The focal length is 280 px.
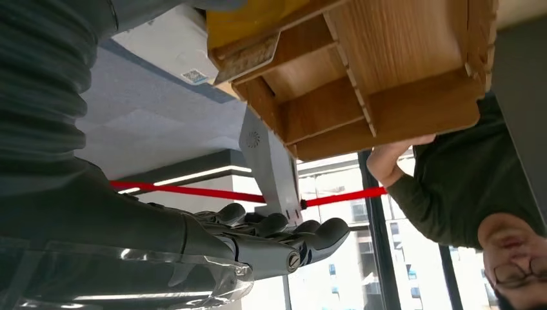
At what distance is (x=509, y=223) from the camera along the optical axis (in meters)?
0.670

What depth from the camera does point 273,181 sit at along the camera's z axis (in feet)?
4.459

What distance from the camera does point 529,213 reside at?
2.179 ft

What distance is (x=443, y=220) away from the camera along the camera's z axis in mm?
774
